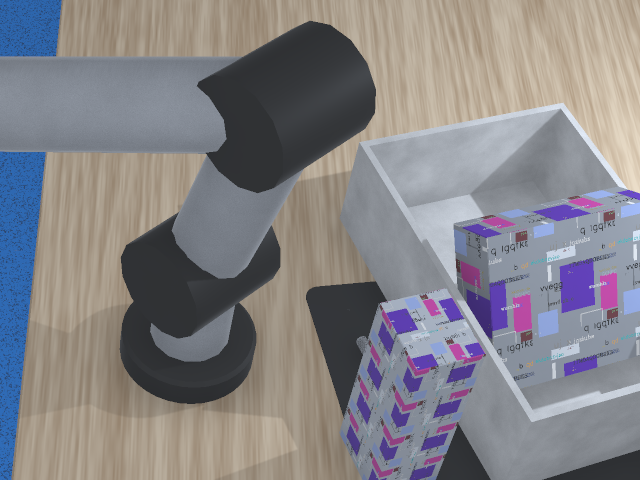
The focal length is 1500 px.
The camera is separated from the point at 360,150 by 1.60 m.
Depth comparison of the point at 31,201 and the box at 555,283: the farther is the point at 31,201.
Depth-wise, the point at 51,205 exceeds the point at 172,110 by 0.43 m.
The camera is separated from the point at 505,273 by 1.47 m.
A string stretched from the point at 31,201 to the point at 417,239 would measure 1.15 m.
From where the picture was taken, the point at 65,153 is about 1.68 m away.
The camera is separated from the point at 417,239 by 1.52 m.
